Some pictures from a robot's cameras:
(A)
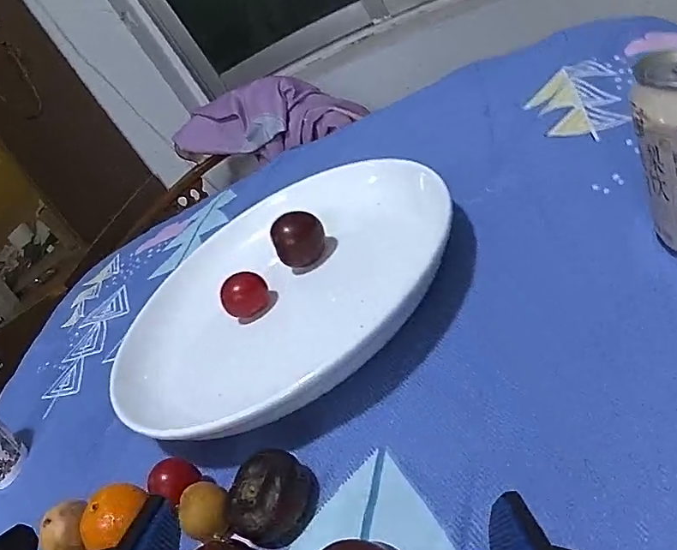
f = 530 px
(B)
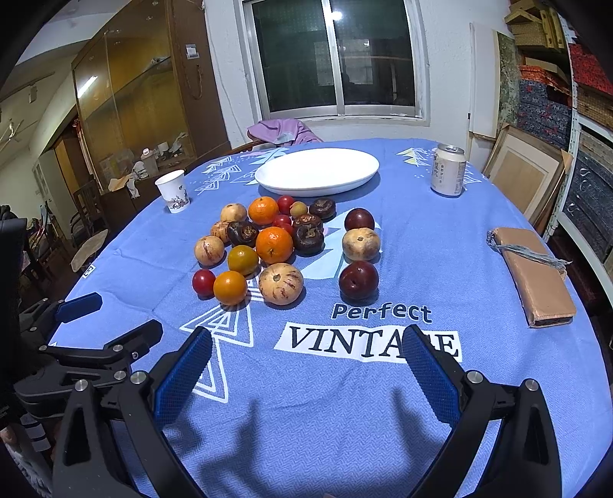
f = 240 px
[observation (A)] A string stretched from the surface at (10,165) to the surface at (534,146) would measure 1.209 metres.
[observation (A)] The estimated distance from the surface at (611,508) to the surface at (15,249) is 1.929 metres.
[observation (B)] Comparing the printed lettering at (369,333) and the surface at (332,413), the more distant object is the printed lettering at (369,333).
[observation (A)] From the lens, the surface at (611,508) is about 0.152 metres away.
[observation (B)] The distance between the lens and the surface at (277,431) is 0.142 metres.
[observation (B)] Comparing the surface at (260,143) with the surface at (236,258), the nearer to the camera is the surface at (236,258).
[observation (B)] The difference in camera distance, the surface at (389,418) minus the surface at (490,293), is -0.068 metres.
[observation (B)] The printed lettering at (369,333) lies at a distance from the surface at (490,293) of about 0.153 metres.
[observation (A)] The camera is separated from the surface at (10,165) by 1.101 metres.
